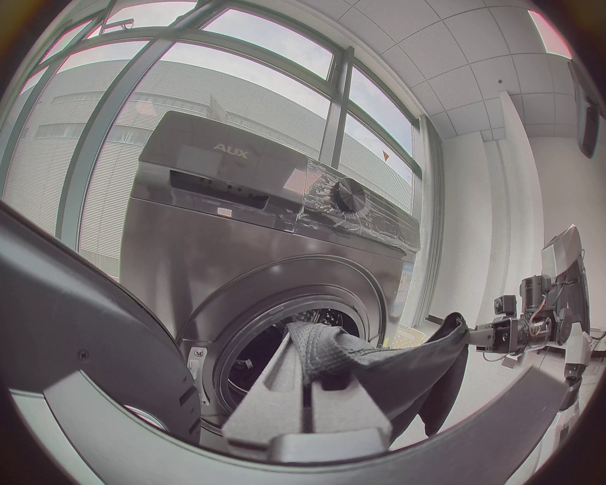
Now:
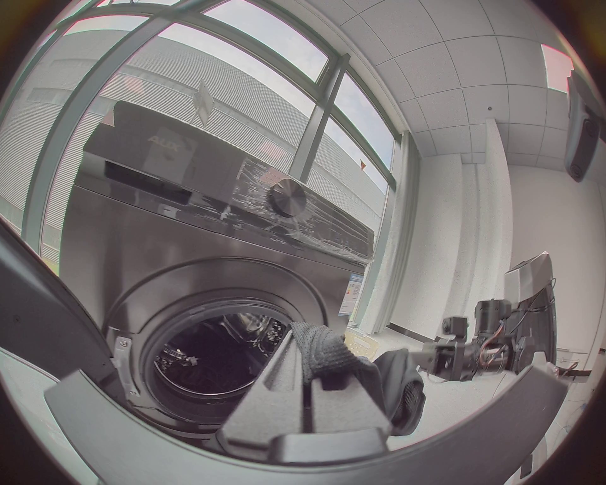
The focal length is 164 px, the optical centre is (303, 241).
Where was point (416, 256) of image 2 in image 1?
[450, 243]
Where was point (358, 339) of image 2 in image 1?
[402, 332]
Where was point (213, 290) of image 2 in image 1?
[289, 290]
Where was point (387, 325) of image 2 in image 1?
[426, 317]
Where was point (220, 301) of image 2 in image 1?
[296, 299]
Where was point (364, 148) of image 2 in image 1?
[384, 139]
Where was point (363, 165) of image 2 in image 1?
[386, 156]
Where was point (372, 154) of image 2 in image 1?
[393, 143]
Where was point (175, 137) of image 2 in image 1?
[240, 144]
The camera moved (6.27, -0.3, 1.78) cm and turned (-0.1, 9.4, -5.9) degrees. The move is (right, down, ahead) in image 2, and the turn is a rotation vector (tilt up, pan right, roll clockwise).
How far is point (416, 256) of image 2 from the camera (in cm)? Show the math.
In image 1: (450, 243)
Lens distortion: too large to triangulate
Depth ~ 208.2 cm
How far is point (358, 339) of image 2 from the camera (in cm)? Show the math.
In image 1: (402, 332)
Lens distortion: too large to triangulate
Depth ~ 87.4 cm
